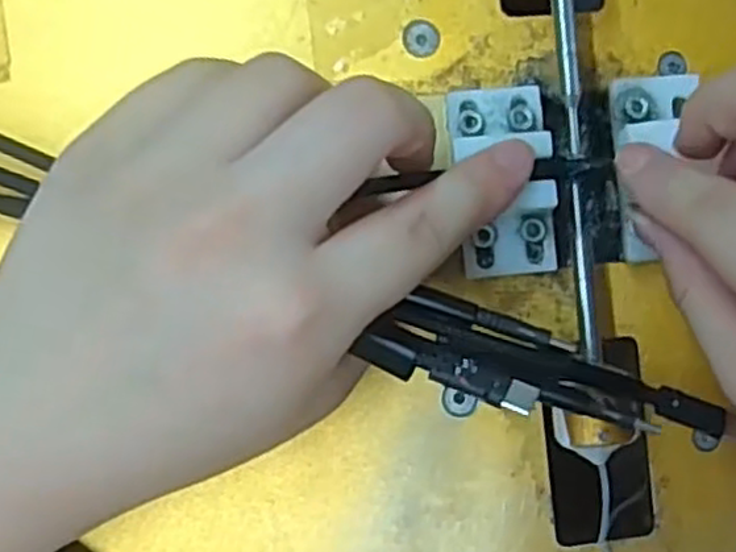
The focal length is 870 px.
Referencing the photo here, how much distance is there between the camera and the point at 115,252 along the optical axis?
19.4 cm

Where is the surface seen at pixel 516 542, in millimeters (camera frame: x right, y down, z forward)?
(44, 79, 249)

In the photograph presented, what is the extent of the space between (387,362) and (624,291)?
3.29 inches

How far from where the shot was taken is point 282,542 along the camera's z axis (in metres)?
0.26

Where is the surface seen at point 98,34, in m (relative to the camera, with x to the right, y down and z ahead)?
(-0.070, -0.064, 0.270)

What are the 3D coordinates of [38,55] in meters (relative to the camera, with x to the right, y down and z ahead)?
(-0.085, -0.058, 0.270)

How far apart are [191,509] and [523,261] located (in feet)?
0.38

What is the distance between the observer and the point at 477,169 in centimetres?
21.5

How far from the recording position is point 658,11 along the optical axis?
0.25 meters

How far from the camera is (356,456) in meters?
0.25

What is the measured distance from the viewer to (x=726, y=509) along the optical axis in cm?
24.3

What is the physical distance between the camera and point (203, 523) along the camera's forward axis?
0.842 feet

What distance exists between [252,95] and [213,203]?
0.03m

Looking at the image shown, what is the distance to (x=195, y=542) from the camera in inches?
10.10

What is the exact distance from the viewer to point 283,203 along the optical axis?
0.19 metres
